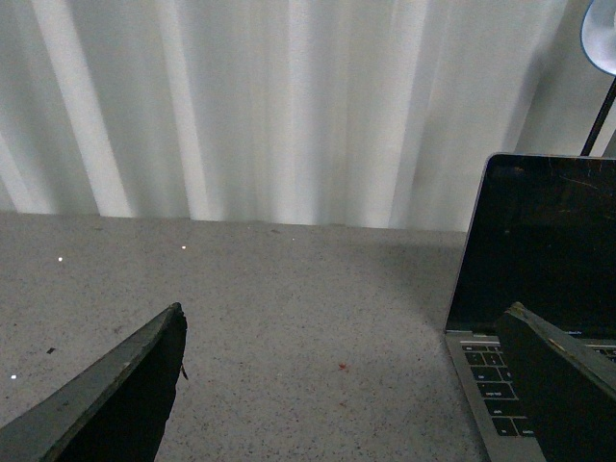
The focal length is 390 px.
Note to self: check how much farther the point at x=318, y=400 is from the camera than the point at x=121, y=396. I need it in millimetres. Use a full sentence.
The extra depth of the point at x=318, y=400 over the point at x=121, y=396 is 289 mm.
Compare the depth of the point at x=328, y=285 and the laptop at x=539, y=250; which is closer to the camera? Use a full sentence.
Between the point at x=328, y=285 and the laptop at x=539, y=250, the one more in the foreground is the laptop at x=539, y=250.
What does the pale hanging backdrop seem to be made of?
Fabric, like a curtain
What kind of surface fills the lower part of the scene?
It is a flat, speckled grey surface.
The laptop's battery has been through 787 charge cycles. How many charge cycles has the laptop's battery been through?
787 charge cycles
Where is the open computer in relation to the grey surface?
The open laptop is sitting on the grey surface, at the right side.
